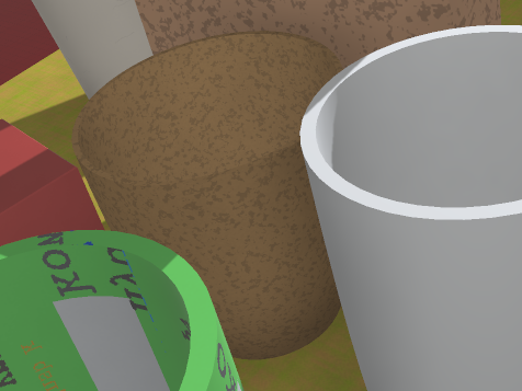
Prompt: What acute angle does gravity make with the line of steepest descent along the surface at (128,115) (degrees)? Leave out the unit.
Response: 2

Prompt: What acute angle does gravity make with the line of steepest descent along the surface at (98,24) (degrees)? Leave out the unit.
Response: 7

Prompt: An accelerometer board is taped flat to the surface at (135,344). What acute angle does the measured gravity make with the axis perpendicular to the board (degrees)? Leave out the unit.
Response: 89

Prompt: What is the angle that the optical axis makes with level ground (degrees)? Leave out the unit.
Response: 36

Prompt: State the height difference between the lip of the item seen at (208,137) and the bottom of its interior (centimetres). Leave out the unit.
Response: 8

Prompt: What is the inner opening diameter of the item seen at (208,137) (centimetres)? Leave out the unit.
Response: 8

